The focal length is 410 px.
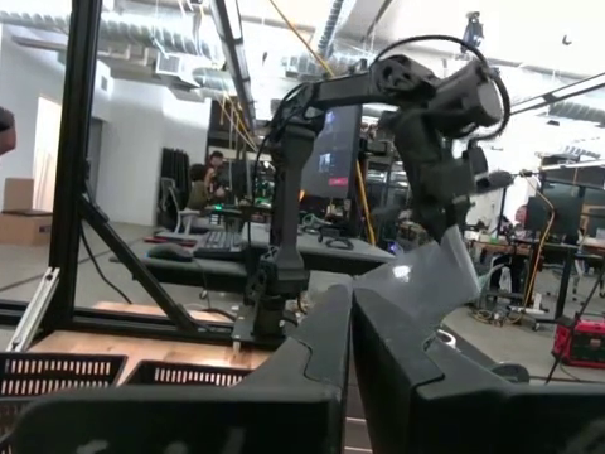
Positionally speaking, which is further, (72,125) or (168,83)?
(168,83)

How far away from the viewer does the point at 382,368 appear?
0.239ft

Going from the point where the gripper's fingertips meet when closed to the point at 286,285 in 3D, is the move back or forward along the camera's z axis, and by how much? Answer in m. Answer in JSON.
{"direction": "forward", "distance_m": 0.609}

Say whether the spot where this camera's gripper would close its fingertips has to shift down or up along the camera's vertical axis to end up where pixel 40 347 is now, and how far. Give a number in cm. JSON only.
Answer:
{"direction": "down", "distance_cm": 16.7}

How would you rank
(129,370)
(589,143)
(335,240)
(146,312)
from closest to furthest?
1. (129,370)
2. (146,312)
3. (335,240)
4. (589,143)

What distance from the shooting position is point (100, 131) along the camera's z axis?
476.3 cm

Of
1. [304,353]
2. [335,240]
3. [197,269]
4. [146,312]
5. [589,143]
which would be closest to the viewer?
[304,353]

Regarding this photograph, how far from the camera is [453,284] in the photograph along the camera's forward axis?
502 millimetres

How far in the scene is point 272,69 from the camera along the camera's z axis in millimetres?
4533

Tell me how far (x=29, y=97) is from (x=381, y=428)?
19.361 ft

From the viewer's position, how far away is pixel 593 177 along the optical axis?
177.38 inches

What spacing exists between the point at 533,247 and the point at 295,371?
4.484 metres

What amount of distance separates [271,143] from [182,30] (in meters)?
3.932

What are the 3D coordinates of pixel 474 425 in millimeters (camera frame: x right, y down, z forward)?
(18, 20, 41)

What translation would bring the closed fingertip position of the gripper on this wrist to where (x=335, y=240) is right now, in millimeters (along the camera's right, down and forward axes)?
(105, 28, 1324)

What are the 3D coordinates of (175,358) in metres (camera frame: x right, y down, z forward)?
(-0.204, 0.214, 0.665)

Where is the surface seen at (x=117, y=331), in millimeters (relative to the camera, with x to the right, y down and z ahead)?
(-324, 183, 724)

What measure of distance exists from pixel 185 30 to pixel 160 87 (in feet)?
3.046

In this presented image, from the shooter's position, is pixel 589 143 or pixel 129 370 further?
pixel 589 143

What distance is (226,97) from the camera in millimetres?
4718

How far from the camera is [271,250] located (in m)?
0.736

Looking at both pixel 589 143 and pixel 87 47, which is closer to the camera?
pixel 87 47

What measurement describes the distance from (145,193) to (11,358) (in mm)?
4510

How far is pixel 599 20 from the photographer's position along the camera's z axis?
3241mm

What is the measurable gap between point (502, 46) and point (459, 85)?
4.060 m

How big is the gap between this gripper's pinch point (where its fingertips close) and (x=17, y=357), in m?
0.544

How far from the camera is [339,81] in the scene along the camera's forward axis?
634 millimetres
